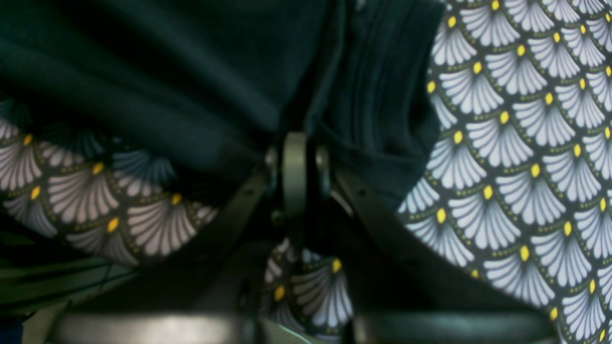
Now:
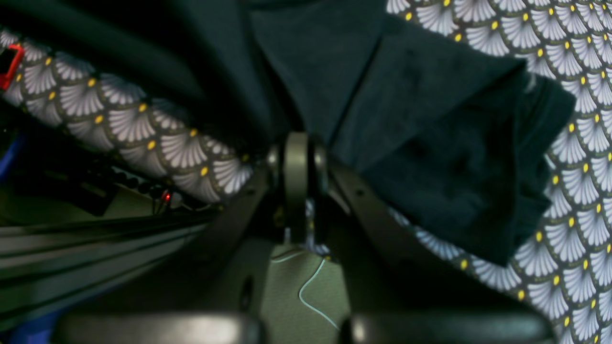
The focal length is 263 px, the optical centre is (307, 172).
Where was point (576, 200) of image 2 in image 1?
[490, 162]
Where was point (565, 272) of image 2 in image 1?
[483, 263]
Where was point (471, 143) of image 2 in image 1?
[319, 89]
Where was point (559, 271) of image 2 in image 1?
[475, 262]
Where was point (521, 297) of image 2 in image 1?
hidden
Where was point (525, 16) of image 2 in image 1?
out of view
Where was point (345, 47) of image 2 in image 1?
out of view
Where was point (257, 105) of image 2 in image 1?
[6, 58]
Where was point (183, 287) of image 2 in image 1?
on the gripper
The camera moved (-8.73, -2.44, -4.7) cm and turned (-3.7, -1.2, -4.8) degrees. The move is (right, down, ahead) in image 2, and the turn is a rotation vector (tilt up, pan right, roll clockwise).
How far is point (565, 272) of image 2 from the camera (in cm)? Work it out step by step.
In image 1: (483, 263)
Lens distortion: small
Corrected for the turn = (483, 263) rotated by (3.7, 1.2, 4.8) degrees = (480, 260)
Disparity in x = 480 - 565 = -85 px
Pixels from centre = 480 - 307 = 173 px
Depth = (focal length * move right - pixels from centre * move ahead) / disparity = (263 * (-8.73) - 173 * (-4.7)) / (-85) = (-2295.99 - (-813.1)) / (-85) = -1482.89 / (-85) = 17.4 cm
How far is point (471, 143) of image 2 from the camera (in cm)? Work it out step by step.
In image 1: (319, 89)
Lens distortion: small
Corrected for the turn = (319, 89) rotated by (3.7, 1.2, 4.8) degrees = (333, 71)
Disparity in x = 333 - 471 = -138 px
Pixels from centre = 333 - 307 = 26 px
Depth = (focal length * move right - pixels from centre * move ahead) / disparity = (263 * (-8.73) - 26 * (-4.7)) / (-138) = (-2295.99 - (-122.2)) / (-138) = -2173.79 / (-138) = 15.8 cm
